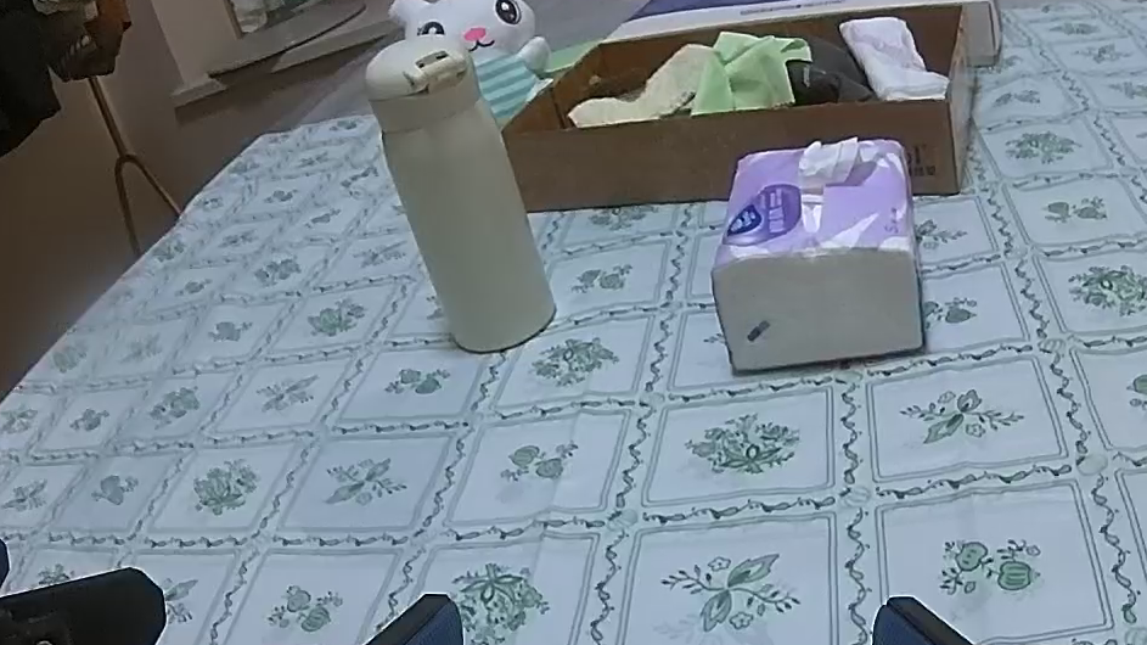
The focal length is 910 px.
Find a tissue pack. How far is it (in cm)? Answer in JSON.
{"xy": [815, 275], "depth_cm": 42.0}
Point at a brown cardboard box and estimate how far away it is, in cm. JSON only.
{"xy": [659, 160], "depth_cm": 61.0}
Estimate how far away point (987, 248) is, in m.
0.494
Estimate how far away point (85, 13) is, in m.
1.107
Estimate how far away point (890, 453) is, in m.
0.384
